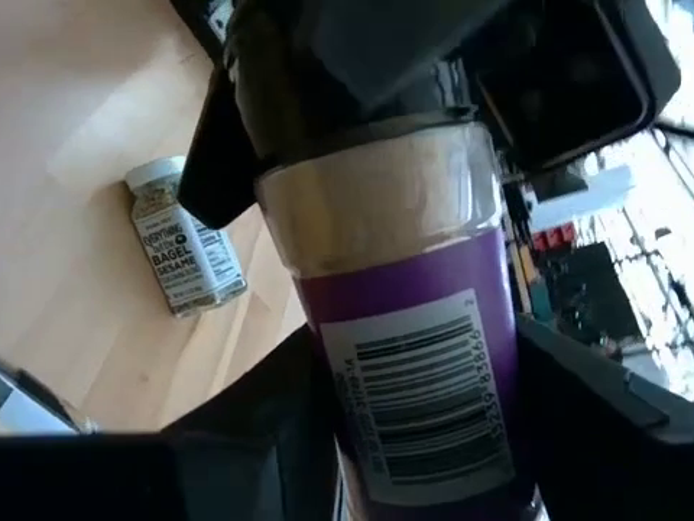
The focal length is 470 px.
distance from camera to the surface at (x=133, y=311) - 31.0 centimeters.
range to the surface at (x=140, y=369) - 30.2 centimeters.
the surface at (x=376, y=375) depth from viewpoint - 7.7 centimeters.
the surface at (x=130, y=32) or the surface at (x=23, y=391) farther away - The surface at (x=130, y=32).
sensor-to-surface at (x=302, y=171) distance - 7.4 centimeters.
